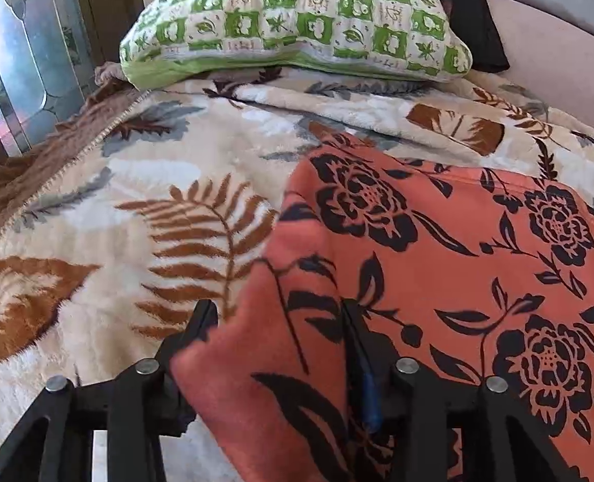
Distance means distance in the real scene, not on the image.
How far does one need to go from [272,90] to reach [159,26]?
185mm

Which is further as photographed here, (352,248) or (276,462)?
(352,248)

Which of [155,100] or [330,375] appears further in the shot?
[155,100]

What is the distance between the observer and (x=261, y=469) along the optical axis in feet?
0.211

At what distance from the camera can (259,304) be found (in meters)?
0.095

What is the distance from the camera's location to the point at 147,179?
26.5cm

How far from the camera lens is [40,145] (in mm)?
326

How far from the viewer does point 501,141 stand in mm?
299

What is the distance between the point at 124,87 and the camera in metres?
0.436

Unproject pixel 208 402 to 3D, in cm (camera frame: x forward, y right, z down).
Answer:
(7.1, -2.2, 4.2)

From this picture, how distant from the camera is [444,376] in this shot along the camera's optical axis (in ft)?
0.403

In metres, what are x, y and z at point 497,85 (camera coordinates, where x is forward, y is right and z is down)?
(0.387, 0.334, -0.246)

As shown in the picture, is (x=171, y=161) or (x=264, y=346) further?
(x=171, y=161)

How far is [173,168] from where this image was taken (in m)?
0.276

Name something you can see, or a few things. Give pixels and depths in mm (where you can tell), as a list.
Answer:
- green-checked pillow [301,13]: 307 mm
- pink sheet [582,54]

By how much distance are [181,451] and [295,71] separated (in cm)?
43.8

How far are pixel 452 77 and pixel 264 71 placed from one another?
0.263 meters

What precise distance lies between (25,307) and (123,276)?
0.086 meters
